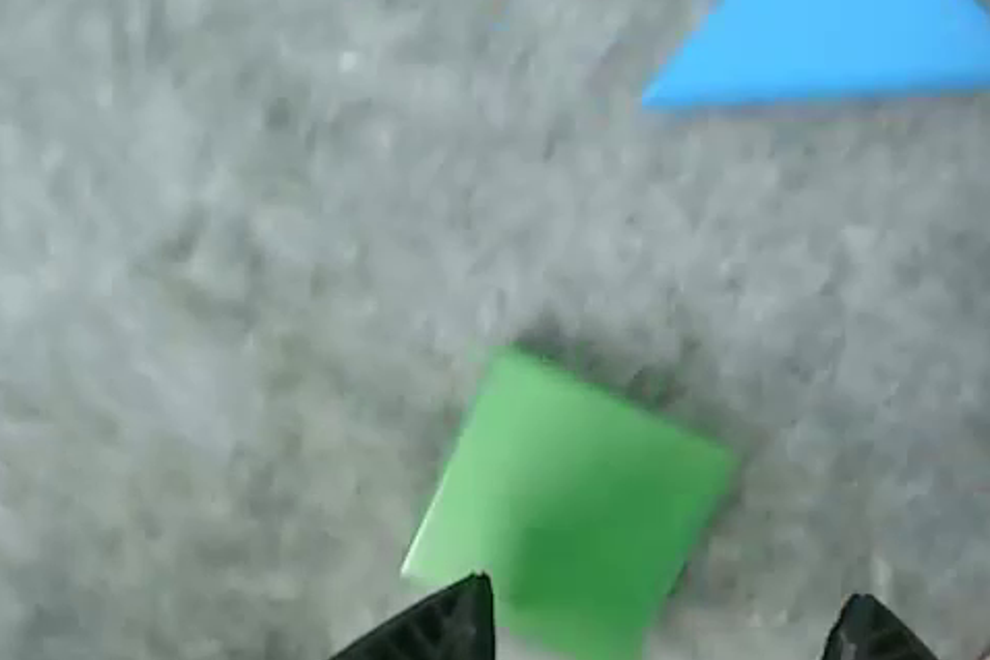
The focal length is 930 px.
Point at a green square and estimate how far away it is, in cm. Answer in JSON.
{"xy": [576, 497], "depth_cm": 12.9}
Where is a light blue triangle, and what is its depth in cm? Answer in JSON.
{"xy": [802, 32], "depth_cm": 11.2}
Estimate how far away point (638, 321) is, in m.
0.131
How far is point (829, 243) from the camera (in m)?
0.128
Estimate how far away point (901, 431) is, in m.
0.134
